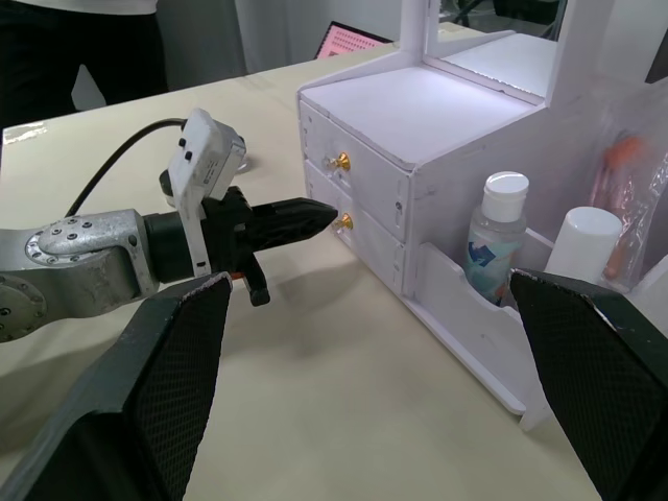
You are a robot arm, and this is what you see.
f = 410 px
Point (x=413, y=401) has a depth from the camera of 24.0 cm.
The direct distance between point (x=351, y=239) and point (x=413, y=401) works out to 13.7 cm.
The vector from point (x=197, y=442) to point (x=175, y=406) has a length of 1.4 cm.
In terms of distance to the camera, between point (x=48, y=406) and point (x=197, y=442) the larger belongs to point (x=48, y=406).
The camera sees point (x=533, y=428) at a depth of 22.2 cm.
